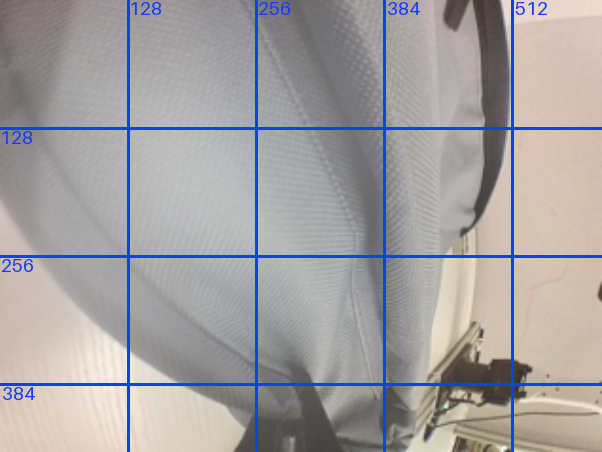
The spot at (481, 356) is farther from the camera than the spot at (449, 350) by 0.12 metres.
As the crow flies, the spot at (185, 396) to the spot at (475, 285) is 0.73 metres.
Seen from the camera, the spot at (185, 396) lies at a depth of 0.16 metres.
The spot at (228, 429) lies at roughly 0.17 metres from the camera.
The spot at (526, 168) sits 0.59 metres from the camera.
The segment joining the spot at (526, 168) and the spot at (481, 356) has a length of 0.47 metres.
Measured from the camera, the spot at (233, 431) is 0.18 metres away.
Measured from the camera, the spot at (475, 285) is 0.68 metres away.
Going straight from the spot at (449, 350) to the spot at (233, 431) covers 0.51 metres.
